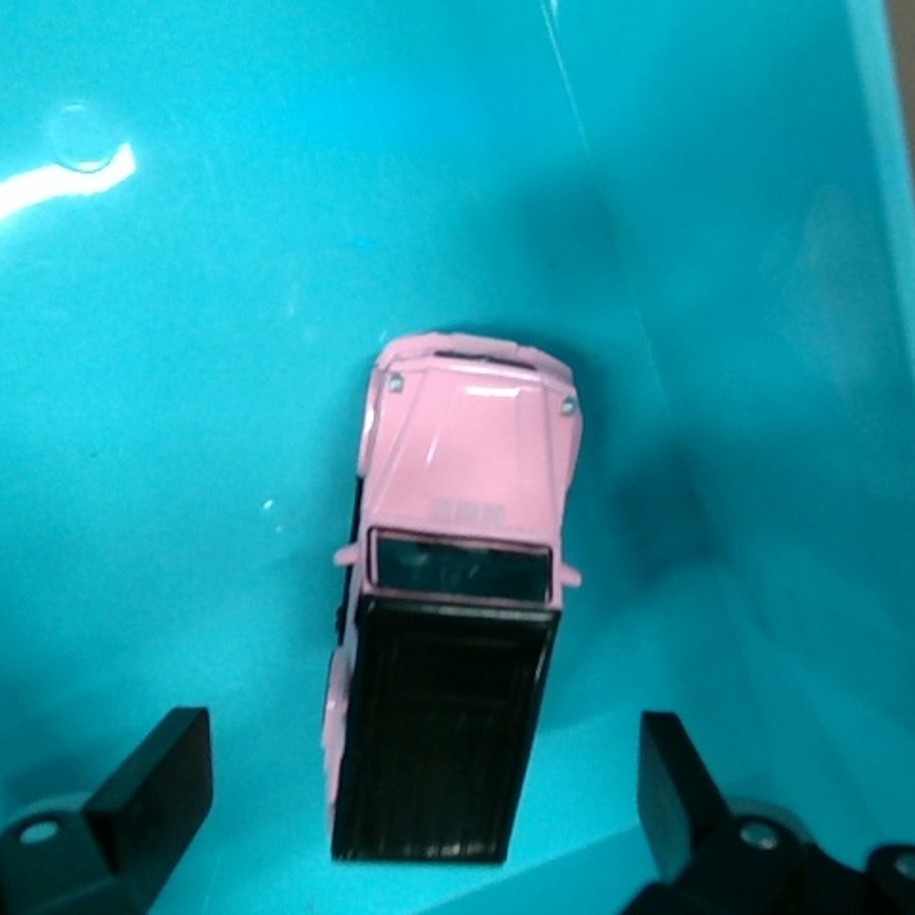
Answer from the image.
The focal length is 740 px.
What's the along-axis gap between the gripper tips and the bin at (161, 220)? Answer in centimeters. 2.4 centimeters.
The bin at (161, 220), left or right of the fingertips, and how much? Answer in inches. 2.6 inches to the left.
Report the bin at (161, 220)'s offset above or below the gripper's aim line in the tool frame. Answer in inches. 4.5 inches up.
